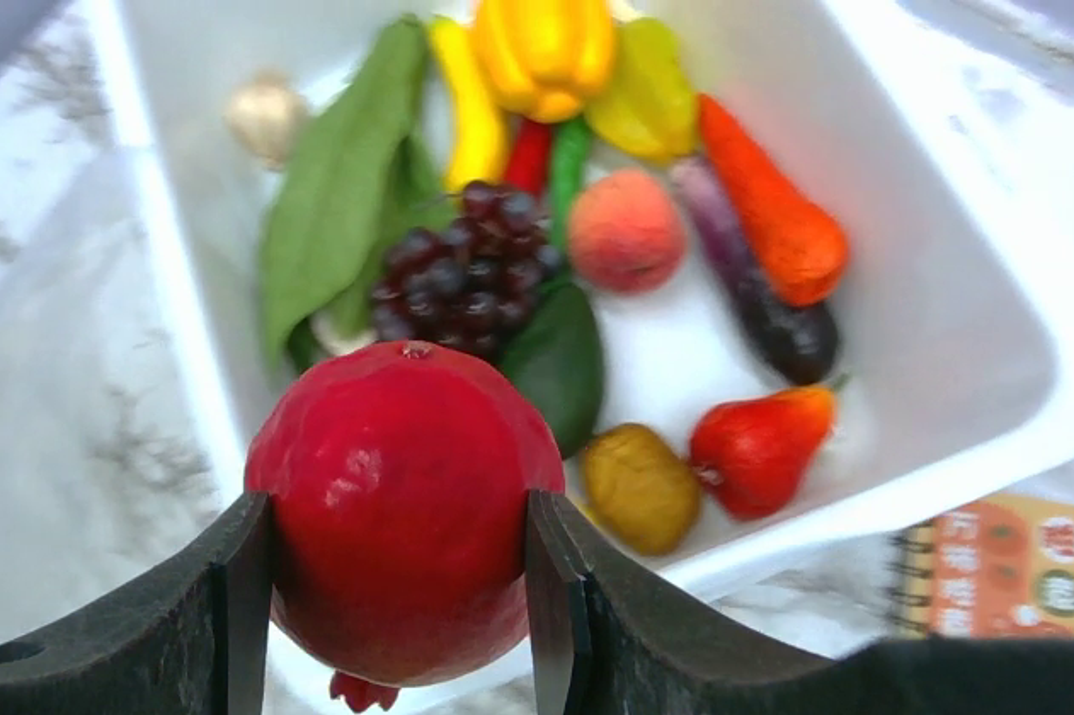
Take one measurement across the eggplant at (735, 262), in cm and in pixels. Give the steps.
Physical size ≈ 13.2 cm
Opposite edges: (676, 188), (828, 376)
Apparent size = √((828 - 676)² + (376 - 188)²) = 242 px
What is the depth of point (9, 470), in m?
0.487
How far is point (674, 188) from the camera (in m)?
0.422
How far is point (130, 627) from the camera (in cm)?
8.0
